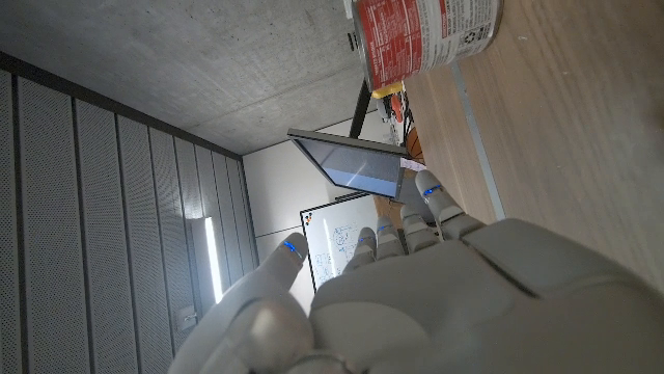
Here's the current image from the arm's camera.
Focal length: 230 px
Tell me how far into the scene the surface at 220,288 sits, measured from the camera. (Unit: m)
1.699 meters

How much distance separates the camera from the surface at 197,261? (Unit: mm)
1732 millimeters

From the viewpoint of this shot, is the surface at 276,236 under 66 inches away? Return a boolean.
false

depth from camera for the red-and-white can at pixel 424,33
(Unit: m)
0.171 meters

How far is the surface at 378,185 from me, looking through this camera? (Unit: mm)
1032 millimeters

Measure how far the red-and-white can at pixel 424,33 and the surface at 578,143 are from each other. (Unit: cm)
11.7 centimeters

